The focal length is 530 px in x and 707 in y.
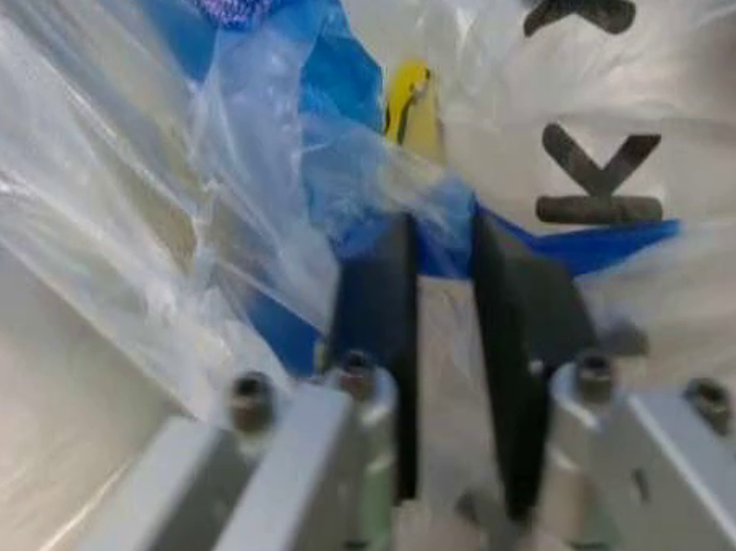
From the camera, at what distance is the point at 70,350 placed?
0.207 meters

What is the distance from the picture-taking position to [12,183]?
16.3 cm

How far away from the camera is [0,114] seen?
15.8 cm

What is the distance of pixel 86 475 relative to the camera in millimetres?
232

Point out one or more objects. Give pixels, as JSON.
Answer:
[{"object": "garbage bag", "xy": [646, 55]}]
